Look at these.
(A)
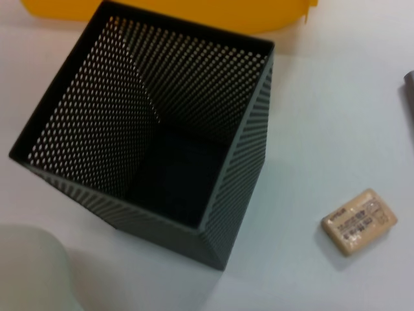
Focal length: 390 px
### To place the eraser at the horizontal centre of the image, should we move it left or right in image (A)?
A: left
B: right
A

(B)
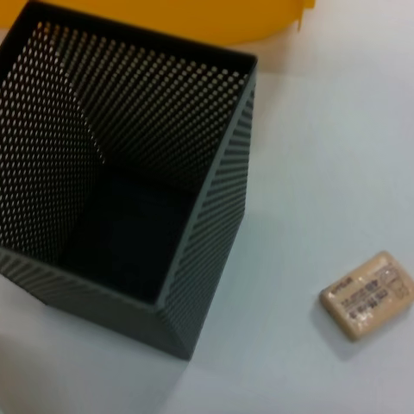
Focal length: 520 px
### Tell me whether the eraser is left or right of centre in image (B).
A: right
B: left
A

